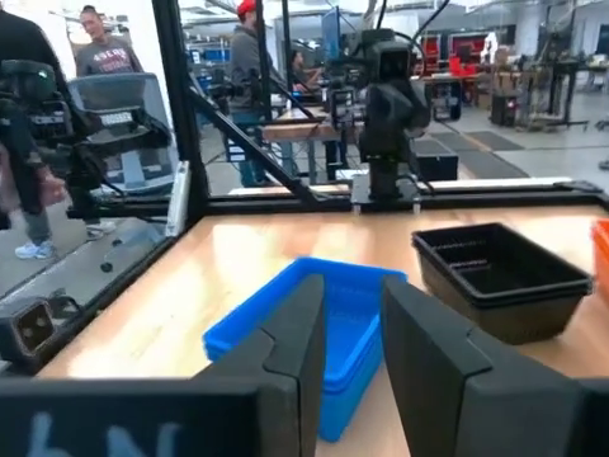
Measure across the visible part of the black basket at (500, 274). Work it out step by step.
Actual span ≈ 17.7 cm
Opposite edges: (418, 231), (567, 320)
Span in the image = sqrt((567 - 418)^2 + (320 - 231)^2) = 174 px
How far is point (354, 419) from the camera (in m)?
0.32
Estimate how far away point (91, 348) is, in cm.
42.3
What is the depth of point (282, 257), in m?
0.60
